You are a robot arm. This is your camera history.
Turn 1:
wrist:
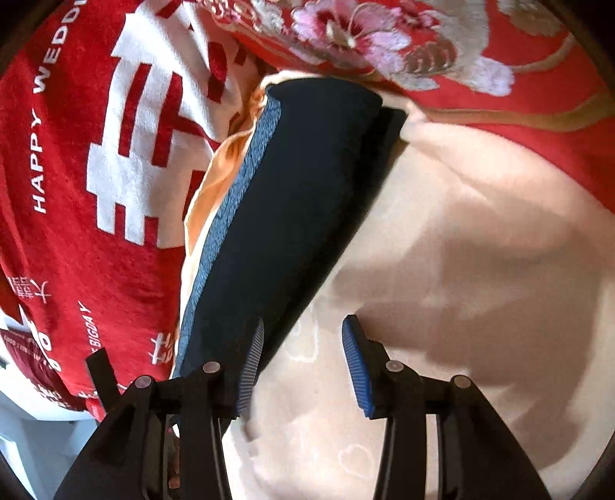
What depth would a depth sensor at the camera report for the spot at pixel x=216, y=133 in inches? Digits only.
9.0
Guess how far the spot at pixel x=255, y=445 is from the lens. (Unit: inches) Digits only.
8.2
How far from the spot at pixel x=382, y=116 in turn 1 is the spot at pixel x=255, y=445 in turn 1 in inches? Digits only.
12.6
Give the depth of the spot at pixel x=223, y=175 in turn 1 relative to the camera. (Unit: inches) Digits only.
10.0
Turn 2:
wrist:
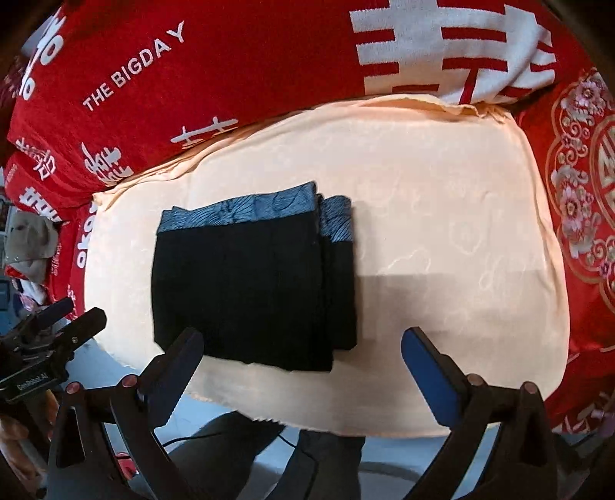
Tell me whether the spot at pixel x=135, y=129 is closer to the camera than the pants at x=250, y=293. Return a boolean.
false
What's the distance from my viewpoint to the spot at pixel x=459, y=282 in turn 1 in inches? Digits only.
3.4
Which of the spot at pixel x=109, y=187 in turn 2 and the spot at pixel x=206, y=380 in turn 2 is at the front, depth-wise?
spot at pixel x=206, y=380 in turn 2
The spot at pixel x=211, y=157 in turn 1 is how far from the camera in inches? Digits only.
10.1
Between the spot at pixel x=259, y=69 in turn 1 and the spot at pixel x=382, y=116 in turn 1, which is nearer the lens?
spot at pixel x=382, y=116 in turn 1
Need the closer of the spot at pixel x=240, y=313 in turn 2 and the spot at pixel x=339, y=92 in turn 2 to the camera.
spot at pixel x=240, y=313 in turn 2
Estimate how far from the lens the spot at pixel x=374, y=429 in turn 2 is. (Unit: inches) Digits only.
10.1
